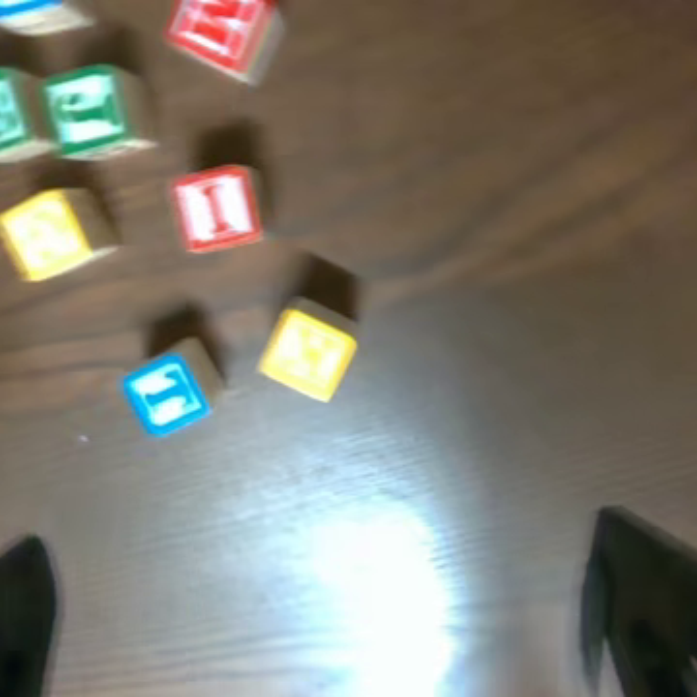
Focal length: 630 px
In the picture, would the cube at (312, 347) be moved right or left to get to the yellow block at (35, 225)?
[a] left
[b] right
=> a
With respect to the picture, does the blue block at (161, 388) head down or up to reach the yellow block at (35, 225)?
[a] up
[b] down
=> a
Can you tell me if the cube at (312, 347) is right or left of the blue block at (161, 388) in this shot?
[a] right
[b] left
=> a
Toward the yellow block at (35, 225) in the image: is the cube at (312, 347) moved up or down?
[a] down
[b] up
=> b
